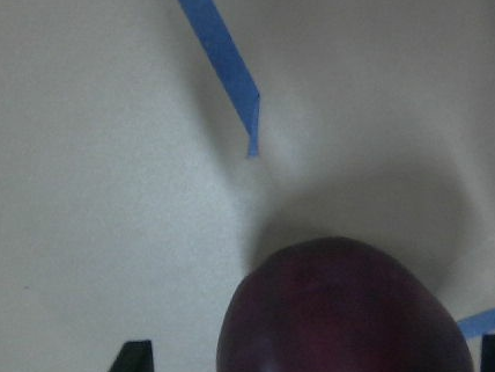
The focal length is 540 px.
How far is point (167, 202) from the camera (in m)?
0.195
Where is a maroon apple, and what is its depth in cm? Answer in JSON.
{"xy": [337, 343], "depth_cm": 15.0}
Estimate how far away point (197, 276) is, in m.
0.205
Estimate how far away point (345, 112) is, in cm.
17.8
